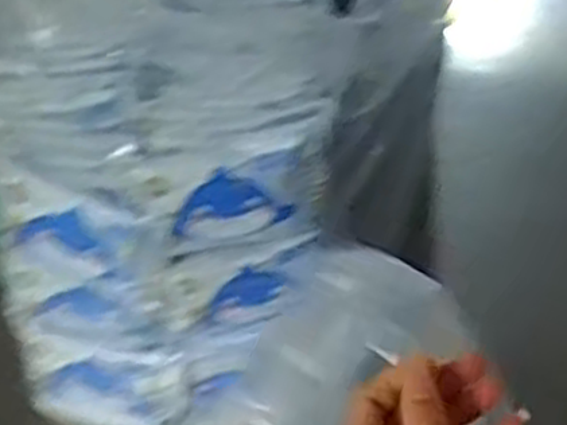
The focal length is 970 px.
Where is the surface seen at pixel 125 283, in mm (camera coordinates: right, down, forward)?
(-112, 50, 714)

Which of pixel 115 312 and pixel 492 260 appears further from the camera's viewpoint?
pixel 492 260

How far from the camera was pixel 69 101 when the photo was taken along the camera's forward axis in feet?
2.474

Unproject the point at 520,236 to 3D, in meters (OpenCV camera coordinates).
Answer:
(0.270, 0.027, 1.102)

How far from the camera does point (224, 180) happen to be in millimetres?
665

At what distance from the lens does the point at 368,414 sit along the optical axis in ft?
1.418

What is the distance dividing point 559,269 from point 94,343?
0.556m

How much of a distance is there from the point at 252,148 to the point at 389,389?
273 millimetres

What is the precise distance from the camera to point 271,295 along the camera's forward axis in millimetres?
741

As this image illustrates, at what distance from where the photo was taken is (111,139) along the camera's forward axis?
0.716 meters

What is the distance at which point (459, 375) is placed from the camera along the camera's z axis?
464mm

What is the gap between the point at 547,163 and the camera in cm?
108.7

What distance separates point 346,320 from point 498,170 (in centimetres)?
65.5

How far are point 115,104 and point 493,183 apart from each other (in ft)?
1.713

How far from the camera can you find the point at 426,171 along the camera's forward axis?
44.65 inches

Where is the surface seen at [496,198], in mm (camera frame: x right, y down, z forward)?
(244, -16, 1108)

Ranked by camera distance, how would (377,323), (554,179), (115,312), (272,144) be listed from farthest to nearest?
(554,179) > (115,312) > (272,144) > (377,323)

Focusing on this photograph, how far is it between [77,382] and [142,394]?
52 mm

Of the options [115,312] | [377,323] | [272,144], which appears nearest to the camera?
[377,323]

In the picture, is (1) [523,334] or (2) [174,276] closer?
(2) [174,276]

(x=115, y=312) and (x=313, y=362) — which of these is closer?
(x=313, y=362)

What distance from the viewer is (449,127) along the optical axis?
1.127m

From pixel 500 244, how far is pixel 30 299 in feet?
1.845
